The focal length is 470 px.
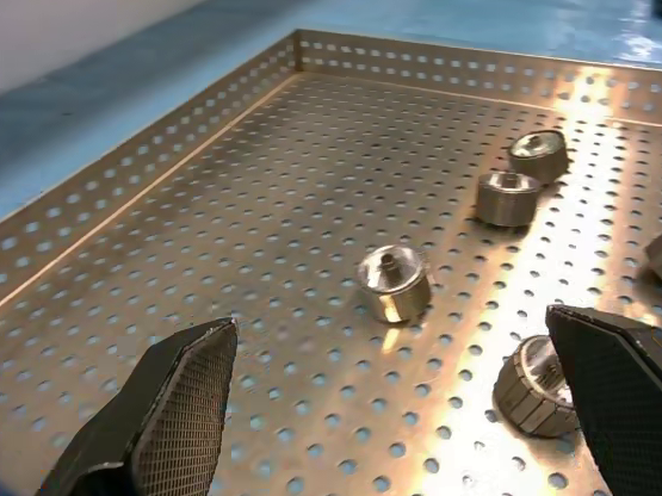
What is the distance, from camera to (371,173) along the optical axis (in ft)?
1.057

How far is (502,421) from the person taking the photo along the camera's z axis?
190 millimetres

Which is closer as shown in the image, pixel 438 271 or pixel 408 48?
pixel 438 271

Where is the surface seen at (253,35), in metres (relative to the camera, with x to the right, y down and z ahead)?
(-0.085, -0.236, 0.530)

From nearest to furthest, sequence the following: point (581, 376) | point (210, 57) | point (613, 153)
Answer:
point (581, 376), point (613, 153), point (210, 57)

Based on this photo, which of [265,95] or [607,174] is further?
[265,95]

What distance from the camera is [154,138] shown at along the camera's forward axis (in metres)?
0.334

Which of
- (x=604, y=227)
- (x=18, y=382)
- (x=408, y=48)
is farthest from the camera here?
(x=408, y=48)

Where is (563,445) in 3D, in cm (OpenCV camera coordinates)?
(9.2, 7.8, 18.0)

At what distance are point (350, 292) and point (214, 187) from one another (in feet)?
0.443

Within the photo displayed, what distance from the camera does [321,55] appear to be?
43.5 centimetres

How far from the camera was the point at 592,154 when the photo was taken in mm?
325

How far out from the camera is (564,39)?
1.517 feet

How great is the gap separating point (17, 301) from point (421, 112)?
0.305 meters

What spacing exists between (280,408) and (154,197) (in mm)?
187

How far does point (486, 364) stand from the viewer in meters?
0.210

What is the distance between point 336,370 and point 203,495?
13.6 cm

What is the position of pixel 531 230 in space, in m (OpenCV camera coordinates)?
(0.117, -0.010, 0.272)

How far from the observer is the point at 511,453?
0.179 metres

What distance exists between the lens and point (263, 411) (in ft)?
0.658

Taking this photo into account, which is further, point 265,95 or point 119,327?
point 265,95

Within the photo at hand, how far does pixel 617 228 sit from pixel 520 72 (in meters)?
0.162

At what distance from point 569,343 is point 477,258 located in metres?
0.170
